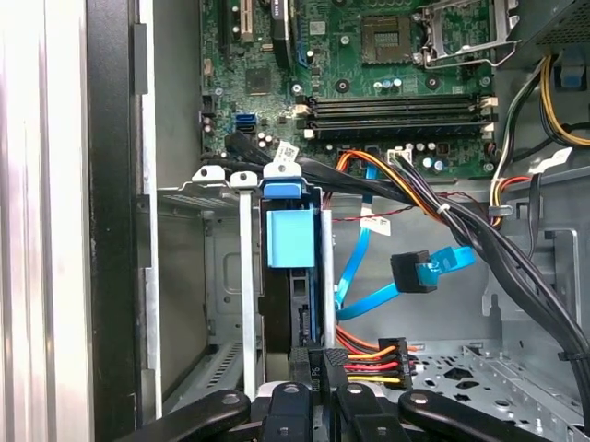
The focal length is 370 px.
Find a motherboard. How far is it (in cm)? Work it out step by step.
Position in the image: (328, 77)
Opposite edges: (203, 89), (492, 89)
Size in pixels = 492 − 203 = 289 px
True size ≈ 24.2 cm
Distance from the camera = focal length × true size / size in pixels = 370 × 24.2 / 289 = 31.0 cm
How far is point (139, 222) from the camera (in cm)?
15.7
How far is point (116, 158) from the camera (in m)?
0.154
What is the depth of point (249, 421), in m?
0.102
